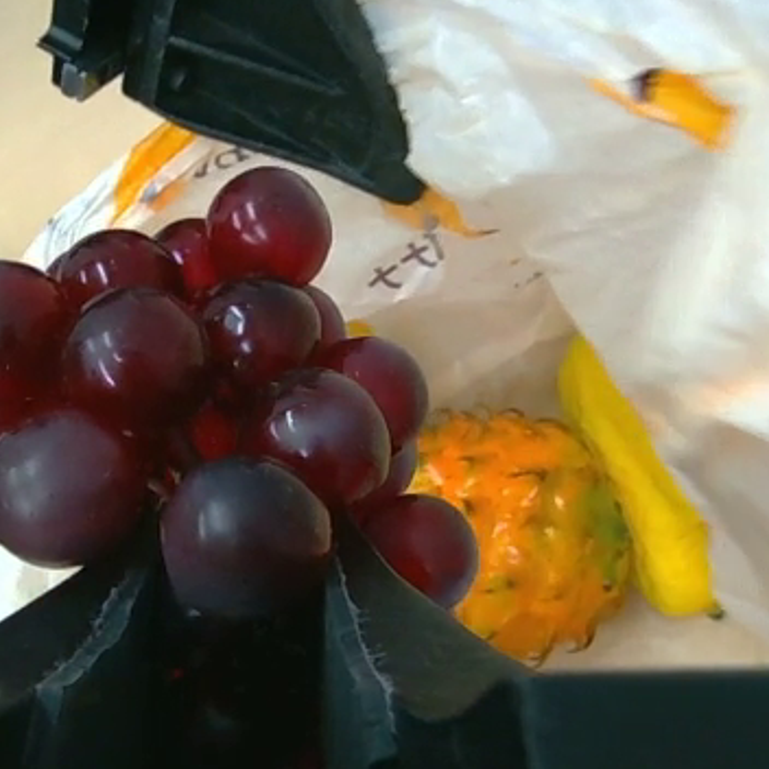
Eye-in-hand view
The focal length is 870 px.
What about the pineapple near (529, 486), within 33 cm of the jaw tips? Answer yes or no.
Yes.
